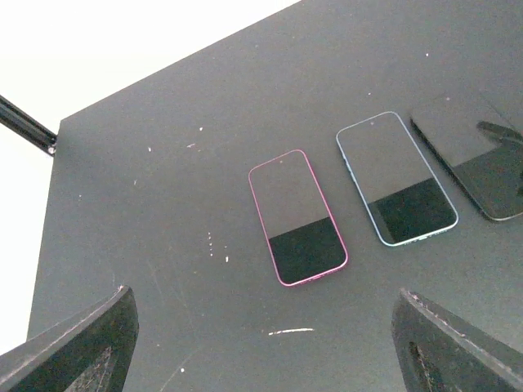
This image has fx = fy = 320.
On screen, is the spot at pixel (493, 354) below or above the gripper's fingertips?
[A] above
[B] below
[B] below
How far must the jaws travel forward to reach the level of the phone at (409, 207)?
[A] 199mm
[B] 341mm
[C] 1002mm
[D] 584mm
[A] 199mm
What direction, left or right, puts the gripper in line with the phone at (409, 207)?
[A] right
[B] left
[A] right
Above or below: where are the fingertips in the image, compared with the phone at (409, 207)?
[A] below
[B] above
[A] below
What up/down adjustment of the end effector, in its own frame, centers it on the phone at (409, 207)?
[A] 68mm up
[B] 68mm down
[B] 68mm down
